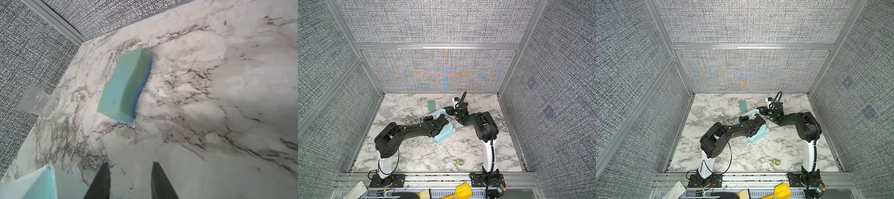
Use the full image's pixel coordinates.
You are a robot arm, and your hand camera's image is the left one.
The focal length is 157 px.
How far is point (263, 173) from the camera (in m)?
0.110
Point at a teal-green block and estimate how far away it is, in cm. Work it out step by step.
Position in the image: (124, 85)
Opposite edges: (113, 119), (138, 46)
Size in the image = sqrt((138 - 113)**2 + (119 - 46)**2) = 77 px
Physical size ~ 11.4 cm
Distance from the camera = focal length * physical size / size in the image = 157 * 11.4 / 77 = 23.2 cm
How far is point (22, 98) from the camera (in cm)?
48.7
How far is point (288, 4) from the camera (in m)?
0.154
